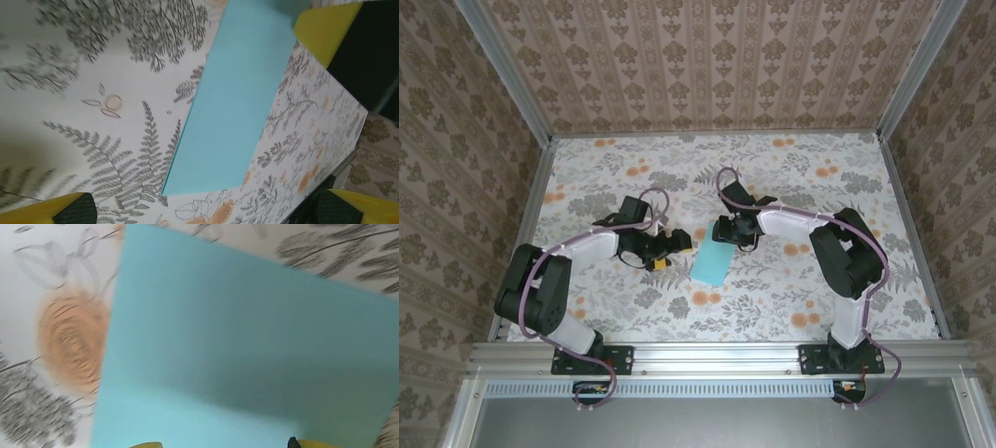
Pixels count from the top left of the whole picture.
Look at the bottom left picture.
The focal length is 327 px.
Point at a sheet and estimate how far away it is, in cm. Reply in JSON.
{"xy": [263, 348], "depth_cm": 10.0}
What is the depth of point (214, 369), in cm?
10.7
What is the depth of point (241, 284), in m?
0.098
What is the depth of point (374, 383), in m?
0.091
